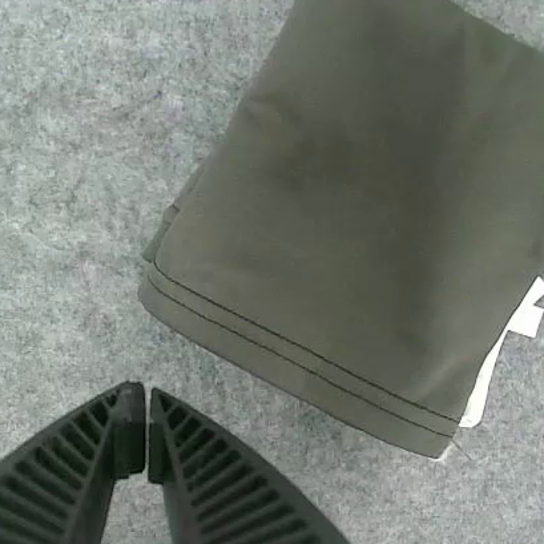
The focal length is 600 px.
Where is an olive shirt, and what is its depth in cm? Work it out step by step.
Pixel: (387, 210)
Edges: (279, 387), (493, 28)
Size in pixels = sqrt((493 - 279)**2 + (387 - 28)**2) = 418 px
Actual size ~ 16.2 cm
Depth = focal length * actual size / size in pixels = 600 * 16.2 / 418 = 23.3 cm
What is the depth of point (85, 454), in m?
0.11
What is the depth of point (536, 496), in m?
0.29
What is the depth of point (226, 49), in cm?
27.3
